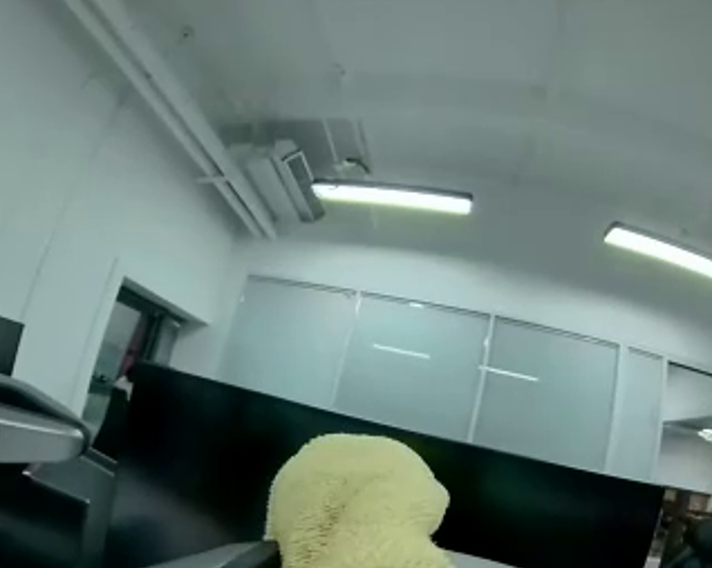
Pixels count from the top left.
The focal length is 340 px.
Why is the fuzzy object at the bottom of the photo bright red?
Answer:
The fuzzy object isn't red; it's pale yellow.
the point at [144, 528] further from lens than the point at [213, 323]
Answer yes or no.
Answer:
no
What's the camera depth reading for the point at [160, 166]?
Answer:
244 cm
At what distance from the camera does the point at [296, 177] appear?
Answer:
297 cm
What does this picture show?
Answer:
It shows a tilted view of an indoor room with pale walls, ceiling lights and glass panels, with a fuzzy yellow object in front of a large dark panel.
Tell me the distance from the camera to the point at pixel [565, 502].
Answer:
23 cm
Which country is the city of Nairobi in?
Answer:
Nairobi is in Kenya.
